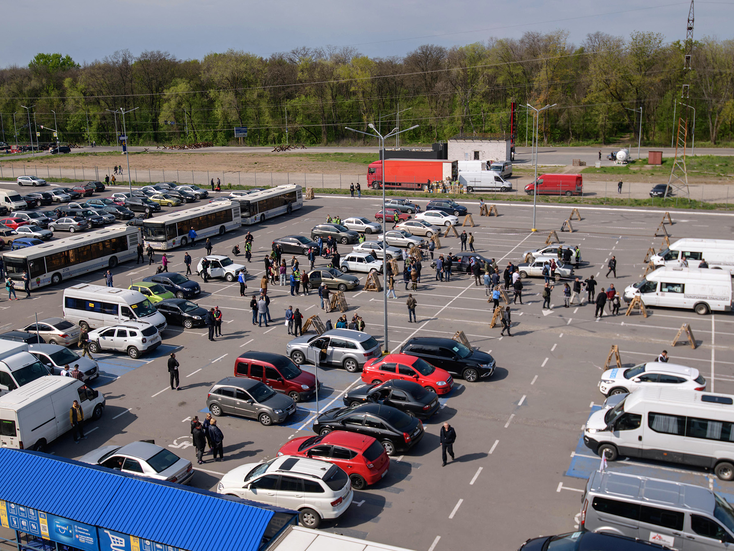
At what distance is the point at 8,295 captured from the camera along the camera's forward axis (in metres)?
37.6

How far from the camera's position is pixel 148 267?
42.8 m

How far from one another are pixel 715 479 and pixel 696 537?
5.05 meters

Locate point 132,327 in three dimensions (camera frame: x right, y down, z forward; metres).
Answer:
(-10.29, 2.29, 27.32)

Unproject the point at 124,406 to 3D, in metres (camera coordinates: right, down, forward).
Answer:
(-8.80, 4.74, 22.62)

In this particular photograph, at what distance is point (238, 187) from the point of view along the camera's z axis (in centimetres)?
7365

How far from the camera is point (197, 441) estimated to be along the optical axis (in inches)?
727

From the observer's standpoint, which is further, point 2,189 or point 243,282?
point 2,189

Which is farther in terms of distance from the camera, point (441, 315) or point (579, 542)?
point (441, 315)

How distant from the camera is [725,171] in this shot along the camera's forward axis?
77534 mm

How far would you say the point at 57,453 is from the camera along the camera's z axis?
64.1ft

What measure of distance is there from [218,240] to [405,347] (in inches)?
1110

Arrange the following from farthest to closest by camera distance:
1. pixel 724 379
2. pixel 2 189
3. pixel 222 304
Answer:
1. pixel 2 189
2. pixel 222 304
3. pixel 724 379

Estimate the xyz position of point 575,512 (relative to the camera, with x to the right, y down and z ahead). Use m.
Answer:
(5.08, 5.79, 15.51)

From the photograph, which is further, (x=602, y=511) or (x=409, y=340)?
(x=409, y=340)

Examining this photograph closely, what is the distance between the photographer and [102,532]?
1231cm

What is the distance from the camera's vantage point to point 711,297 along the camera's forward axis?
30.7 m

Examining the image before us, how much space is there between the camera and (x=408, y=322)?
30809 millimetres

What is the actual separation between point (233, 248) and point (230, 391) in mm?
24576

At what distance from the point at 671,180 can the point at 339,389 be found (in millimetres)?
57948

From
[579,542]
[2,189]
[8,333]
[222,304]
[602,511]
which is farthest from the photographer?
[2,189]

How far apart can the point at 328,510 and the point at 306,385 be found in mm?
8336

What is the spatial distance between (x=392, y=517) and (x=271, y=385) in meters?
8.72
